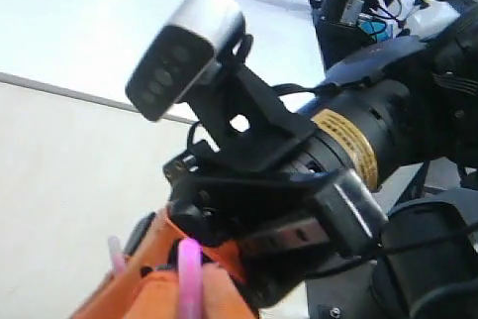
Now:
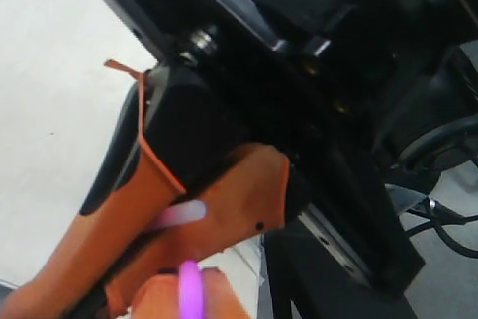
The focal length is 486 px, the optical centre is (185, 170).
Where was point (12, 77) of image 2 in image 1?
[63, 279]
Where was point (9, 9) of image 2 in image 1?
[60, 217]
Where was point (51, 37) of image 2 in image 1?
[97, 236]
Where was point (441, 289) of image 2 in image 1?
out of view
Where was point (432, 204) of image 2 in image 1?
out of view
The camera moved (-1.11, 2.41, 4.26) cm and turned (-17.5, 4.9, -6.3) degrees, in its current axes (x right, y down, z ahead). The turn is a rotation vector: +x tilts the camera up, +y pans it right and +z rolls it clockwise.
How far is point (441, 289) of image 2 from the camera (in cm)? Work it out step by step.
Same point in image 1: out of view, so can't triangulate
Estimated depth ~ 138.7 cm
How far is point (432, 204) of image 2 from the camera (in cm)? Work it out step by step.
Same point in image 1: out of view, so can't triangulate
Estimated depth ~ 41.4 cm
